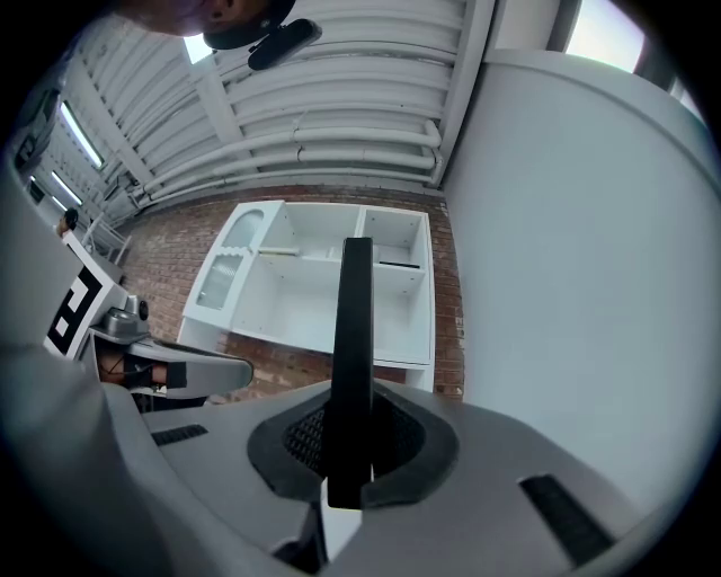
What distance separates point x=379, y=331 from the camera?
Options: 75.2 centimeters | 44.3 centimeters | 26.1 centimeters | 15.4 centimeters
75.2 centimeters
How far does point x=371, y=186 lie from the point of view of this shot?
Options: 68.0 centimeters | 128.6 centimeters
128.6 centimeters
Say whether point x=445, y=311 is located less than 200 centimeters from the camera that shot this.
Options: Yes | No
Yes
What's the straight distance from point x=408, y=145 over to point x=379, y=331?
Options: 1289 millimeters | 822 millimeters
1289 millimeters
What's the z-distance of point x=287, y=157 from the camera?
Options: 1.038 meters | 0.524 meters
1.038 meters
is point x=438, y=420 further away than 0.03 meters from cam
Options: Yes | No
Yes
